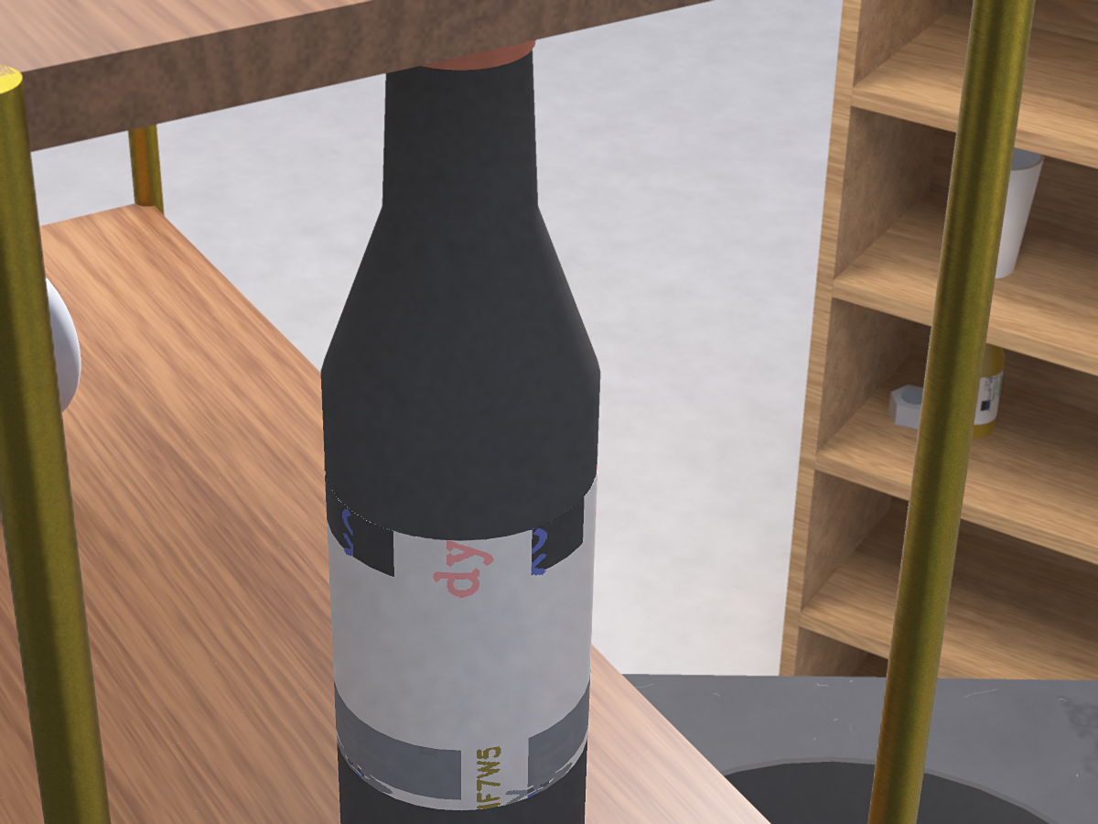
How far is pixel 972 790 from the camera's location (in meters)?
0.899

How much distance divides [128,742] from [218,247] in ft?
8.118

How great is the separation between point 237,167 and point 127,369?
252.9 centimetres

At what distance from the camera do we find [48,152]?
10.650 ft

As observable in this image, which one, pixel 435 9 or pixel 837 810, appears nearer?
pixel 435 9

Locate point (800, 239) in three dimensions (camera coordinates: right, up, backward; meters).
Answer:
(0.351, 0.241, -3.054)

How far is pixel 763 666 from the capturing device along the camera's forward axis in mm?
2253

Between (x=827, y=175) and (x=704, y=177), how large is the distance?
1436 mm

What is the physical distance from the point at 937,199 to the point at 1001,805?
1.139 metres

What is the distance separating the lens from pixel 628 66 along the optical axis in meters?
3.556

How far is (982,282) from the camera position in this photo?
42.1cm

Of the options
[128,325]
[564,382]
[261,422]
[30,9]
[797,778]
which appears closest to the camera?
[30,9]

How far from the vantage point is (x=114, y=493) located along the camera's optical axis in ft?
2.196

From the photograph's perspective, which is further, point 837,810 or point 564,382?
point 837,810

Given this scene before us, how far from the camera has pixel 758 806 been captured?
35.69 inches

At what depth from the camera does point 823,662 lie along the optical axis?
2.127 m

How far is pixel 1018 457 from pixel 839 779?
41.90 inches

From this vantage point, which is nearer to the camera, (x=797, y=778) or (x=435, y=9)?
(x=435, y=9)

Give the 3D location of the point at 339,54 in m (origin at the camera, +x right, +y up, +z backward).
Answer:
(-0.031, 0.053, -0.326)

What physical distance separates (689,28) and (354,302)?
3.315 metres

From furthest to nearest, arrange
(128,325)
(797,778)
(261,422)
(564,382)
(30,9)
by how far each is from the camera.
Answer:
(797,778) → (128,325) → (261,422) → (564,382) → (30,9)

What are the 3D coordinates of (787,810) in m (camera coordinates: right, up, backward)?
(0.099, -0.166, -0.909)

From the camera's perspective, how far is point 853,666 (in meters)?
2.217
